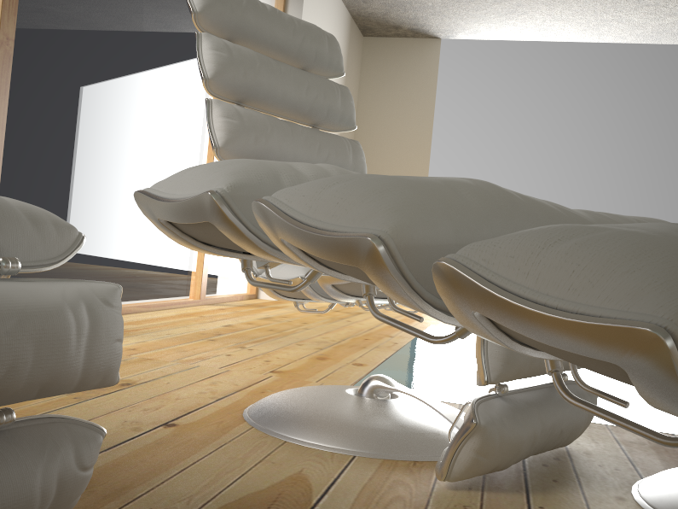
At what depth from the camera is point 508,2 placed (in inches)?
234

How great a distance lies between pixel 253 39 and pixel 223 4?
136 mm

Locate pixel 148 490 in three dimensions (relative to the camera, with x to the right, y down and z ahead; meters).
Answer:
(-0.27, 0.34, 1.07)

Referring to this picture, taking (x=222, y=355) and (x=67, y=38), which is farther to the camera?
(x=67, y=38)

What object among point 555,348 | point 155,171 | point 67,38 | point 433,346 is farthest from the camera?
point 155,171

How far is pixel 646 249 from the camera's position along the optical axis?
336 millimetres

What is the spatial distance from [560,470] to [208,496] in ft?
2.28

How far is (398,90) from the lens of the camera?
23.4 feet

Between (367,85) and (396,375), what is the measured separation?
5.22m

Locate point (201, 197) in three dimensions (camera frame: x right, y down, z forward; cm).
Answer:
(-10, -4, 54)

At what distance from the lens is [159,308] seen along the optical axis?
3.71 m

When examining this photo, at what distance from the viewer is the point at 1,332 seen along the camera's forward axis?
2.26 ft

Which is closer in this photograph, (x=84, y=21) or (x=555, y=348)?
(x=555, y=348)

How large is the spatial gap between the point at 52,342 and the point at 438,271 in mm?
504

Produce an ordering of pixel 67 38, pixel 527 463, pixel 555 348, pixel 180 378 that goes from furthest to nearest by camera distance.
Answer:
1. pixel 67 38
2. pixel 180 378
3. pixel 527 463
4. pixel 555 348

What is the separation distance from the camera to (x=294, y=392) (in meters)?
1.66

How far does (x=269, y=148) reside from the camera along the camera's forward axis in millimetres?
1688

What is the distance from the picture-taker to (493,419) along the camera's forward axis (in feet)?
4.05

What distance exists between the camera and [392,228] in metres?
0.42

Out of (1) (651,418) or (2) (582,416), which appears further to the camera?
(1) (651,418)

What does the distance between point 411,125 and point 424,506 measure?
620 cm

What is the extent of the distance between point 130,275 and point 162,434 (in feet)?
7.01

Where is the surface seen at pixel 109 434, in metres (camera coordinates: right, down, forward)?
(-0.41, 0.32, 1.35)
